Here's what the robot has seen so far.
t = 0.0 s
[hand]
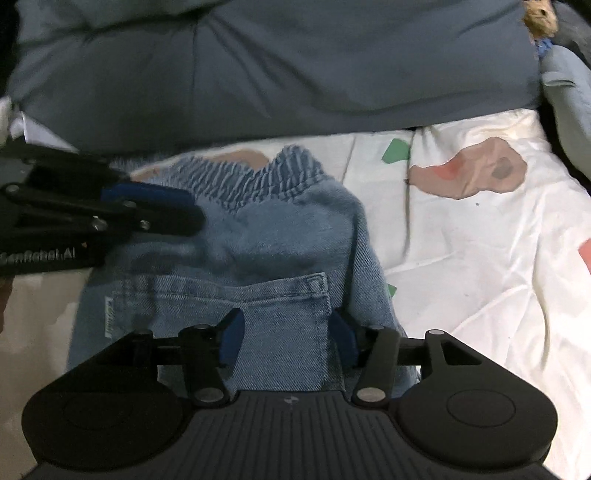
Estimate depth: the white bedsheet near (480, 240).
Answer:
Around 19.5 centimetres.
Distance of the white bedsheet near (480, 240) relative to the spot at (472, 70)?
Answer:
Around 19.6 centimetres.
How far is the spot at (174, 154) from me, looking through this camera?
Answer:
Around 33.1 centimetres.
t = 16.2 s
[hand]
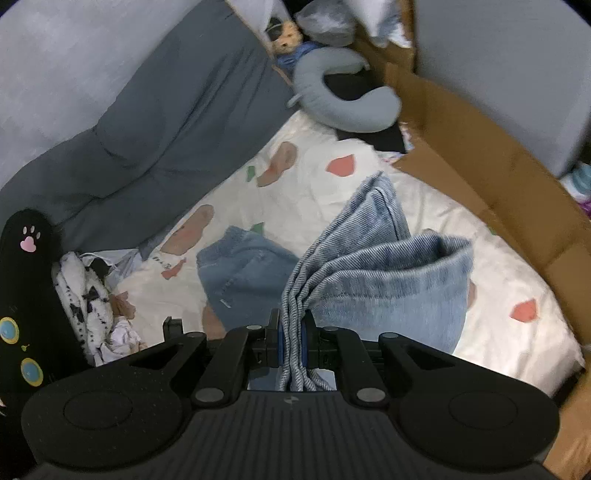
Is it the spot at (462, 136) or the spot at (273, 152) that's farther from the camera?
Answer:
The spot at (273, 152).
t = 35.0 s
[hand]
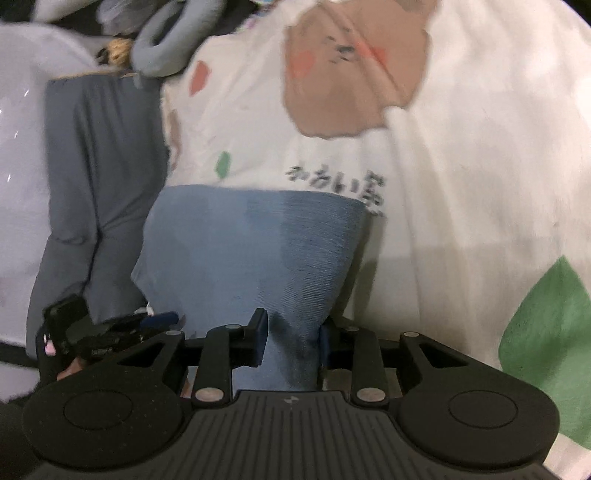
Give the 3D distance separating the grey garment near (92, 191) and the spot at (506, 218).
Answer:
Around 81.1 centimetres.
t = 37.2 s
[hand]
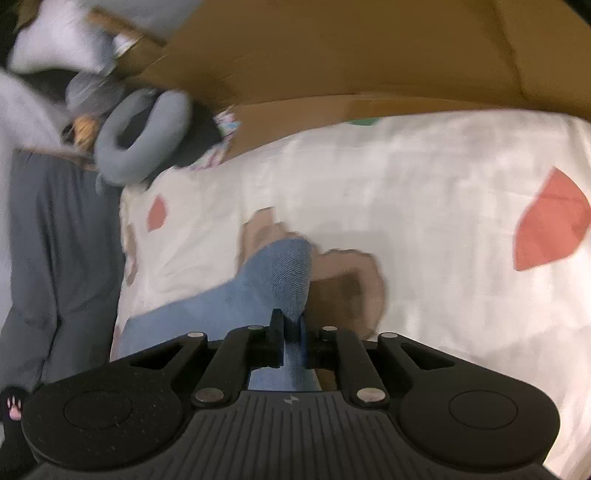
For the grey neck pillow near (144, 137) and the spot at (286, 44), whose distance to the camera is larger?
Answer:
The grey neck pillow near (144, 137).
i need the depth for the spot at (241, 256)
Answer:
Around 28.9 centimetres.
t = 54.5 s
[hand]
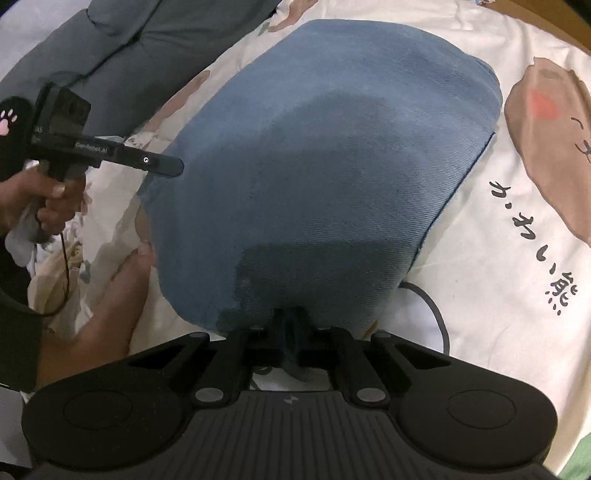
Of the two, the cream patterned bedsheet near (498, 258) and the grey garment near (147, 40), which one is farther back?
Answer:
The grey garment.
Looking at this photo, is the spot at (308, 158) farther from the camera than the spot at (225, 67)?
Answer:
No.
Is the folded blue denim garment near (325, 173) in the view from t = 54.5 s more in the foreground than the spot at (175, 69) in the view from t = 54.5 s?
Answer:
Yes.
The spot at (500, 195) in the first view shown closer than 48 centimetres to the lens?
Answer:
Yes.
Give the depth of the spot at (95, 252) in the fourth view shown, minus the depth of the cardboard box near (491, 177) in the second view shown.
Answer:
8.7 centimetres.
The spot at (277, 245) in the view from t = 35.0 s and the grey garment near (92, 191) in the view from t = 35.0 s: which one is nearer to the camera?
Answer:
The spot at (277, 245) in the view from t = 35.0 s.
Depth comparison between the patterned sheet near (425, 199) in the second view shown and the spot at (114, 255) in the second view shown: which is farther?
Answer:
The spot at (114, 255) in the second view shown.
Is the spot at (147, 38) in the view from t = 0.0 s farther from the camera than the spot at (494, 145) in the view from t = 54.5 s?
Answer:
Yes.
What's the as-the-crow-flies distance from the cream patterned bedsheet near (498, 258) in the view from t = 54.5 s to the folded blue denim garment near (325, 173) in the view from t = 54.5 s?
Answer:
Around 11.8 centimetres.
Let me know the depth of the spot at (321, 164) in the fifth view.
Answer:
Around 15.6 centimetres.
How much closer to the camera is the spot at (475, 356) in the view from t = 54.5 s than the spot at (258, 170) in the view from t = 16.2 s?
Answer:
63.7 centimetres.
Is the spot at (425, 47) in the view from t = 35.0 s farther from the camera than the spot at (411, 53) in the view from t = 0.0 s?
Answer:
No.
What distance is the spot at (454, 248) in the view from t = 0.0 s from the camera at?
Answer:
Around 19.6 centimetres.
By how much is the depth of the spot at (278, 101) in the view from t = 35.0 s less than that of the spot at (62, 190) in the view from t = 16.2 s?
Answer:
31.3 centimetres.
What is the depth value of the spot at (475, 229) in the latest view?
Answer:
Around 14.8 centimetres.
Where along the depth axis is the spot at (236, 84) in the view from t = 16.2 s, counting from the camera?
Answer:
Around 58.4 centimetres.
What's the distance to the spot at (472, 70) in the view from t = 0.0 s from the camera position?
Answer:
Around 20.6 centimetres.
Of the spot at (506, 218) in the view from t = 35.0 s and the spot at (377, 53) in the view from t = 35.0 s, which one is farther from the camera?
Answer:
The spot at (377, 53) in the view from t = 35.0 s.
